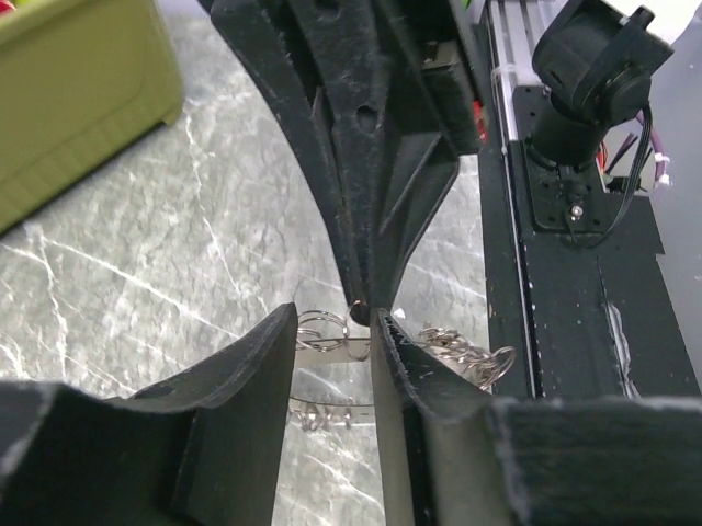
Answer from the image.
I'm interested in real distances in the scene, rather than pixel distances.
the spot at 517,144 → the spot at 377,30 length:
37.0cm.
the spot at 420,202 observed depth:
17.8cm.
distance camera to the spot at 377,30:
12.3cm.
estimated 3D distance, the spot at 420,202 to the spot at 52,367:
33.1cm.
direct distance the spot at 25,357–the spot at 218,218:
19.4cm.
